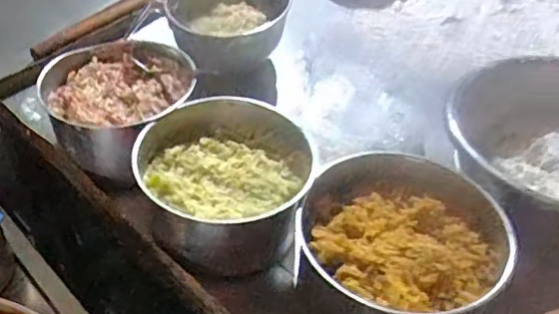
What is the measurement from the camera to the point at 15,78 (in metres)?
0.92

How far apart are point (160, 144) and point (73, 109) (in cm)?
13.8

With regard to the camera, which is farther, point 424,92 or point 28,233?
point 424,92

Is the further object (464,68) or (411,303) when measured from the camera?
(464,68)

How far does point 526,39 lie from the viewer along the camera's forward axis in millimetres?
1107

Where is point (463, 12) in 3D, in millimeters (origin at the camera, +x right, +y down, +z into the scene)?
(314, -255, 1107)

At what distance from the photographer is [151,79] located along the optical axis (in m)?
0.81

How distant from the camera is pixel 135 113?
765 millimetres

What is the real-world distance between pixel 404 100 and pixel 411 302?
1.489 ft

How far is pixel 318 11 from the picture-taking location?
116.1 cm

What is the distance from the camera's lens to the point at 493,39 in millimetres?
1099

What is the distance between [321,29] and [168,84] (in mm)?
414

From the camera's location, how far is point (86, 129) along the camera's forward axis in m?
0.71

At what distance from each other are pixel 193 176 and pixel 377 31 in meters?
0.55

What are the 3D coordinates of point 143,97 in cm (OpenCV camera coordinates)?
(-19.0, -8.3, 77.9)

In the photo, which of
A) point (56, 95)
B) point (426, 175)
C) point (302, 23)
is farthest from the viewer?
point (302, 23)

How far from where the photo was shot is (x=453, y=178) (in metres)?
0.72

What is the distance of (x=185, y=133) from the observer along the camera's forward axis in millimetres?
757

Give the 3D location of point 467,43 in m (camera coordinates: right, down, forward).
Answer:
(0.314, -0.196, 1.085)

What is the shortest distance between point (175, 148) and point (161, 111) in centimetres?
6.3

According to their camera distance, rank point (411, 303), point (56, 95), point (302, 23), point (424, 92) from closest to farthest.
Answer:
point (411, 303) < point (56, 95) < point (424, 92) < point (302, 23)

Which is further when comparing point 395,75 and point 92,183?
point 395,75

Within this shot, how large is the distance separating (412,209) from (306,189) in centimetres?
12.4
